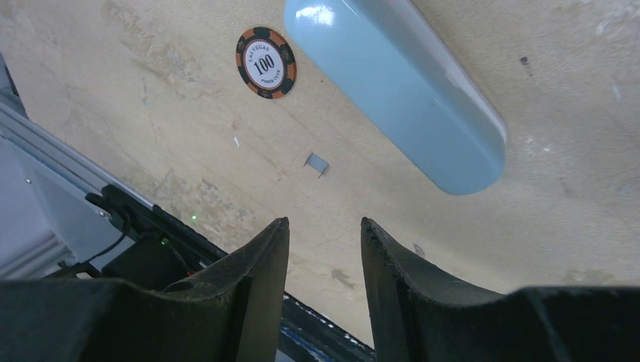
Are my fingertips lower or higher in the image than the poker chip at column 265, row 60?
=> Lower
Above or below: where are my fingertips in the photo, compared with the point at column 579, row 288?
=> Above
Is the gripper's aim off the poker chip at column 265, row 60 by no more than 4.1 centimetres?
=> No
